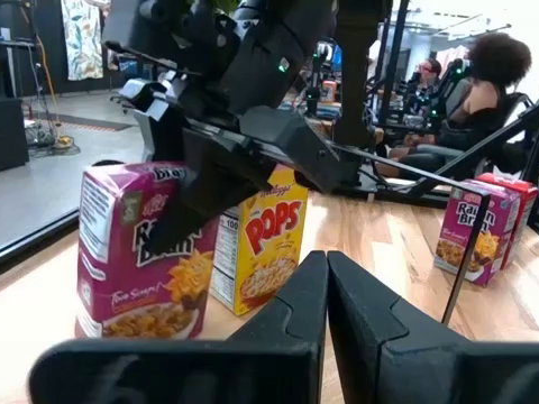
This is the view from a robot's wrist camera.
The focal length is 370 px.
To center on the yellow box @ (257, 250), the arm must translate left.
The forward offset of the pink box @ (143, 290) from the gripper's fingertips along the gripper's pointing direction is 95 mm.
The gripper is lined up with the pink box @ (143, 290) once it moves 105 mm to the left and 70 mm down.
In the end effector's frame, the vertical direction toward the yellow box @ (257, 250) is down.
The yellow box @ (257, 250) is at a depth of 302 mm.
